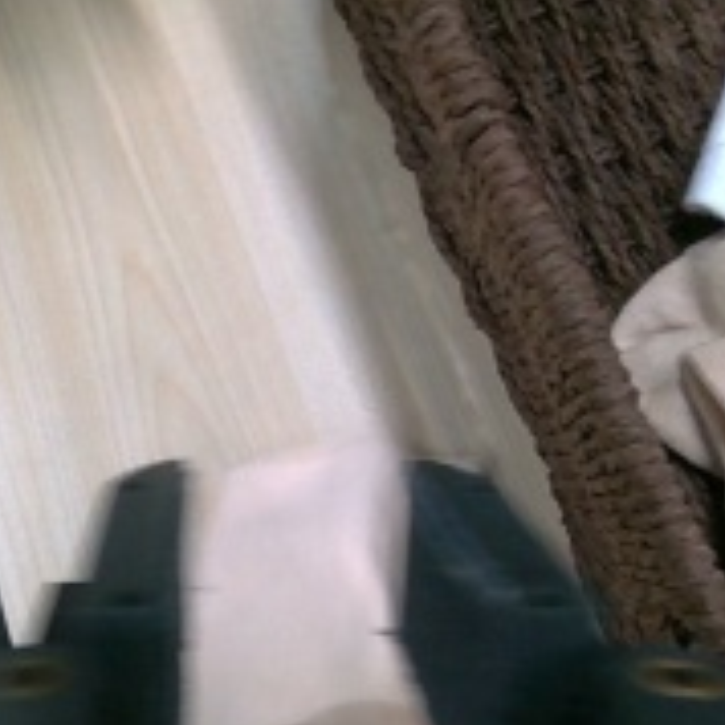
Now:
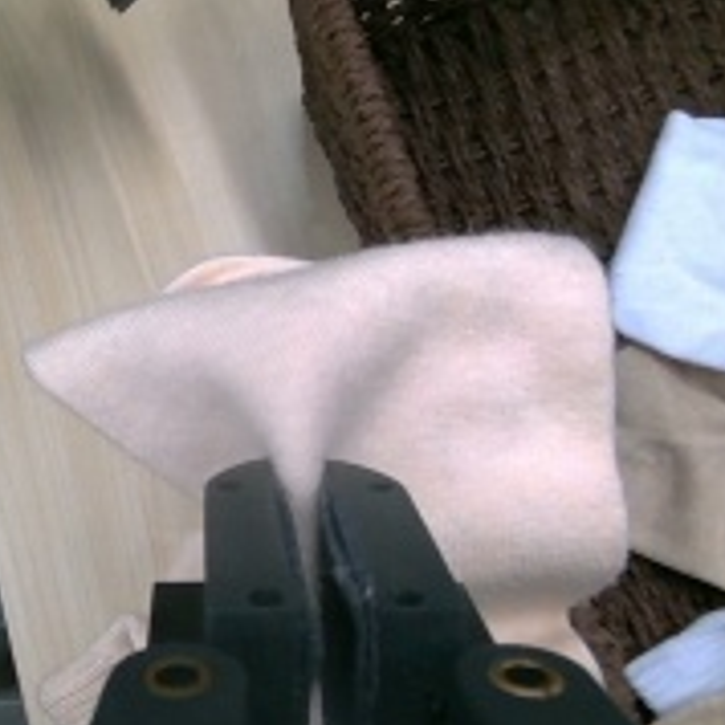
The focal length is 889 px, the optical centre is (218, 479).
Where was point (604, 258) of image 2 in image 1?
[698, 128]
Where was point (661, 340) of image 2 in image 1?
out of view
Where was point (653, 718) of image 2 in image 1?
out of view
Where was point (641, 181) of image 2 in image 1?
out of view
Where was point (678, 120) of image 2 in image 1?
out of view
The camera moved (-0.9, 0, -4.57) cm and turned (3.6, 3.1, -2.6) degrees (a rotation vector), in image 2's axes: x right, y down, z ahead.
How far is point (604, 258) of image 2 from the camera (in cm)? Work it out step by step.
Same point in image 1: (698, 128)
Lens distortion: small
Corrected for the turn = (698, 128) rotated by (-3.6, -3.1, 2.6) degrees = (642, 219)
Shift in y = 219 − 258 = -39 px
Pixels from centre = 219 − 479 = -260 px
Depth = (focal length × move down − pixels from centre × move ahead) / shift = (889 × 0 − (-260) × (-4.57)) / (-39) = (0 − 1188.2) / (-39) = -1188.2 / (-39) = 30.5 cm
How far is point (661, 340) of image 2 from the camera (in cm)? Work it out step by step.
Same point in image 1: out of view, so can't triangulate
Depth by eye ≈ 27.1 cm
